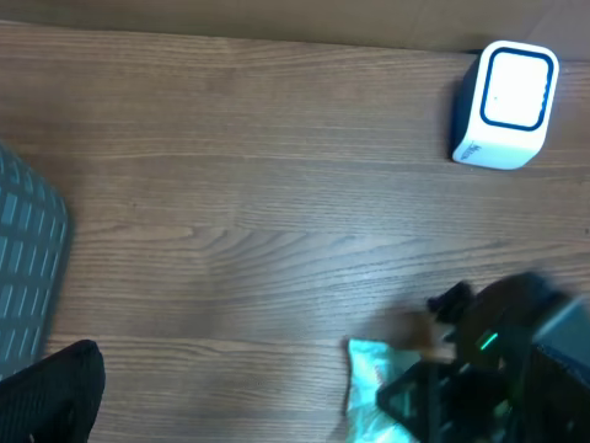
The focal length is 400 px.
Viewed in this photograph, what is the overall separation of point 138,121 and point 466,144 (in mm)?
392

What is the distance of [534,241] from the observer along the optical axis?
47.1 centimetres

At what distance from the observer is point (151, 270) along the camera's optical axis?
1.486 feet

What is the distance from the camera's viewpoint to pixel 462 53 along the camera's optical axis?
52.7 cm

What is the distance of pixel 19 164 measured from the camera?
343mm

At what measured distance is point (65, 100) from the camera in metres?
0.497

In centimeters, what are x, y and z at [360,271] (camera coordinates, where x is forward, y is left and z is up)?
(45.9, -7.6, -5.7)

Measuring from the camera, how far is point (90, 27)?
1.706 ft

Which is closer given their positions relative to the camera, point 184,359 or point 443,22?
point 184,359

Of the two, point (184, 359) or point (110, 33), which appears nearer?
point (184, 359)

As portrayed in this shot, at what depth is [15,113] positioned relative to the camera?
49.1 centimetres

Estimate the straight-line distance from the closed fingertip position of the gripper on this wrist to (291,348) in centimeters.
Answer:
35.9

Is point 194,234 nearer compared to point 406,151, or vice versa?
point 194,234

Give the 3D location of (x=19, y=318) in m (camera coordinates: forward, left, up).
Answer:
(0.350, 0.239, -0.084)

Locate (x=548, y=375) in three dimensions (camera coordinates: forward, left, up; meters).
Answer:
(0.078, -0.051, -0.031)

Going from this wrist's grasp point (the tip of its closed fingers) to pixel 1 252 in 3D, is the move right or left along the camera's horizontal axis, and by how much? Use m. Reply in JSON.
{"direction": "left", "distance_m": 0.230}

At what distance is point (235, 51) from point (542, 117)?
0.378 meters

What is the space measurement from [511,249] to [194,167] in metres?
0.392

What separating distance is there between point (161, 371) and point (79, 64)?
38.8cm

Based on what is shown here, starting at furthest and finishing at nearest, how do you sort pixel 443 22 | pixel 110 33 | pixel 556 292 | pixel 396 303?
pixel 110 33 > pixel 443 22 > pixel 396 303 > pixel 556 292

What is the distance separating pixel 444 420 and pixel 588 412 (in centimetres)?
26.3

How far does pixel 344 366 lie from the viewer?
1.427 ft

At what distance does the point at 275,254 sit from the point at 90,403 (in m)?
0.370

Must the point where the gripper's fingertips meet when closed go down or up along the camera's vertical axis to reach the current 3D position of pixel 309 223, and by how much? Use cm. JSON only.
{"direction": "up", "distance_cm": 3.2}

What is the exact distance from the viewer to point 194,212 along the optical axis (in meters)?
0.469

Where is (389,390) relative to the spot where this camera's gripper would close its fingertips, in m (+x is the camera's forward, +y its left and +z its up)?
(0.274, -0.086, -0.124)

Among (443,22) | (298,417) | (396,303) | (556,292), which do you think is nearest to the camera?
(556,292)
